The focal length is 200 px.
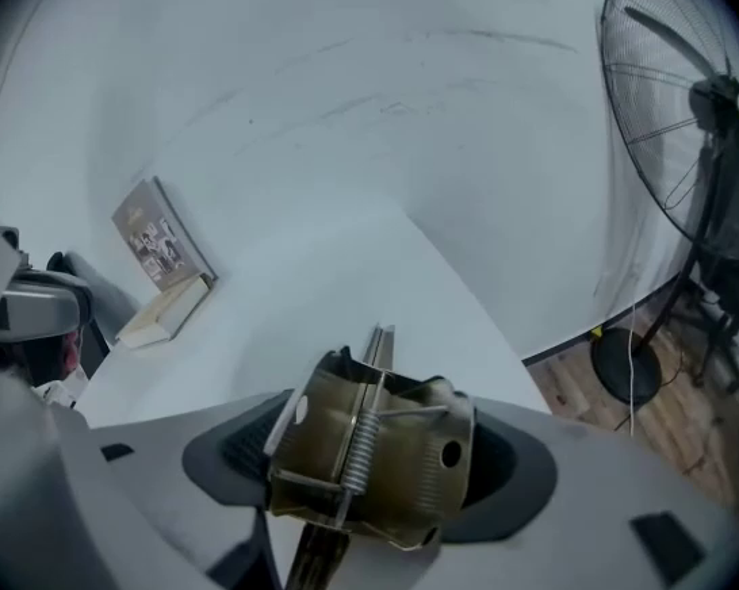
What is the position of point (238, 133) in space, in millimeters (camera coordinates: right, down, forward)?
(-220, -279, 257)

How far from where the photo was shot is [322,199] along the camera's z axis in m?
0.347

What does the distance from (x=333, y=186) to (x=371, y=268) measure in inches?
7.90

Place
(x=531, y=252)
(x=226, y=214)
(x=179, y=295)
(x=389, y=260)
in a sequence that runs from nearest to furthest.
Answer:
(x=389, y=260)
(x=179, y=295)
(x=226, y=214)
(x=531, y=252)

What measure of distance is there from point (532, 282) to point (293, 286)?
0.621 meters

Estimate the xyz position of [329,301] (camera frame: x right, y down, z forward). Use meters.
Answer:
(-0.042, 0.006, 0.211)

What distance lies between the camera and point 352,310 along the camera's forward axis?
19.1 centimetres

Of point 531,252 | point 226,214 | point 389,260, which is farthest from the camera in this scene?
point 531,252

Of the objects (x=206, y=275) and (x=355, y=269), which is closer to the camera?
(x=355, y=269)

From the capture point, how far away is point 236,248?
1.250ft

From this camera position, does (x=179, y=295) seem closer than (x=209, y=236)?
Yes

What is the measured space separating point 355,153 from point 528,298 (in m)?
0.609

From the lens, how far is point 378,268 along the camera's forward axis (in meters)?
0.232

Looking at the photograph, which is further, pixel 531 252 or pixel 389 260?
pixel 531 252

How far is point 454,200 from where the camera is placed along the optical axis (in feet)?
1.197

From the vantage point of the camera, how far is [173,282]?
37.5 cm

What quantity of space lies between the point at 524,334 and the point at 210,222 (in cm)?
98.5

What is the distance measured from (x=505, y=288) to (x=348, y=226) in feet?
1.464

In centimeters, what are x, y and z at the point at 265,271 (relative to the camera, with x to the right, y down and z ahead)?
(-18.4, -4.3, 33.8)

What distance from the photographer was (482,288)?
497 millimetres

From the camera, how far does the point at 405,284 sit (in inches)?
7.87

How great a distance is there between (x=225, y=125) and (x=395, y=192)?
0.329 meters

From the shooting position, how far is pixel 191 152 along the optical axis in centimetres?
25.6
